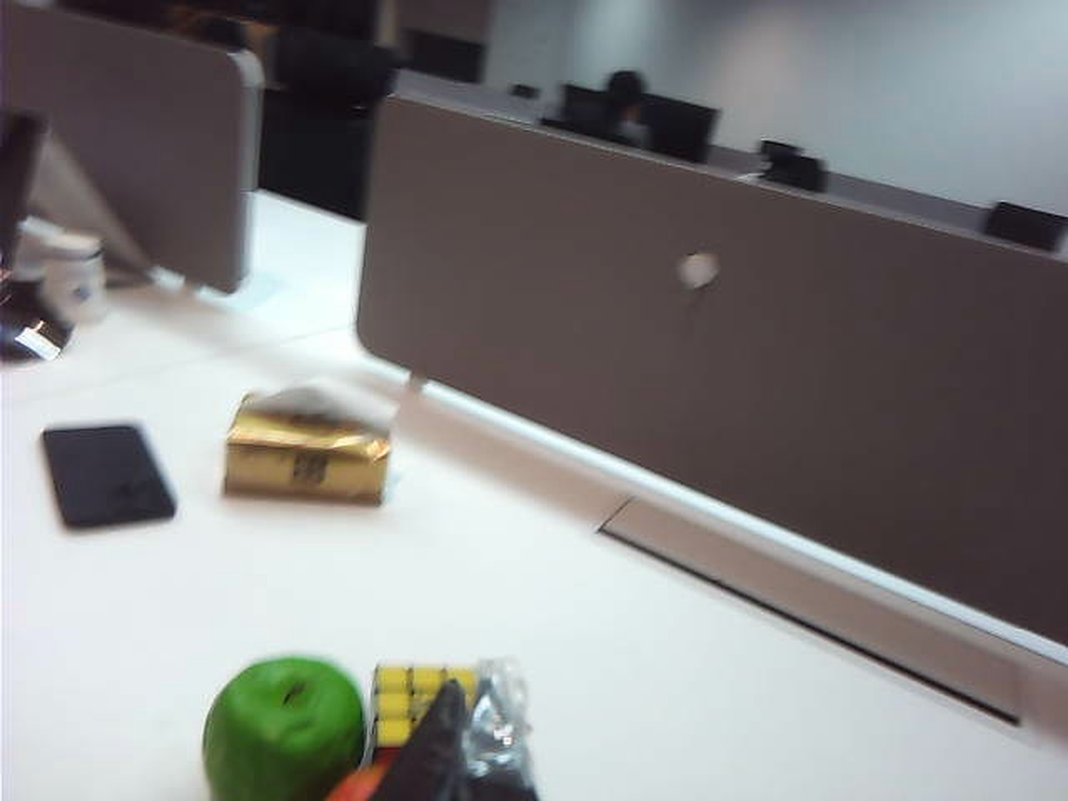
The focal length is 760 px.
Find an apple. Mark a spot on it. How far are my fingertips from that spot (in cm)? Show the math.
Where the fingertips would meet: pixel (472, 693), depth ≈ 9.6 cm
Apple: pixel (284, 726), depth ≈ 36.0 cm
Forward = object depth - fingertip depth = 36.0 - 9.6 = 26.4 cm
Right of the fingertips ≈ -11.3 cm
Down from the fingertips ≈ 11.8 cm
Straight-line distance = sqrt(forward^2 + right^2 + down^2) = sqrt(26.4^2 + (-11.3)^2 + 11.8^2) = 31.0 cm
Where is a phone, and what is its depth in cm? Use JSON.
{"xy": [109, 483], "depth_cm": 61.4}
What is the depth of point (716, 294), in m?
0.742
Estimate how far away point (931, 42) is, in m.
3.821
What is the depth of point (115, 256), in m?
1.079
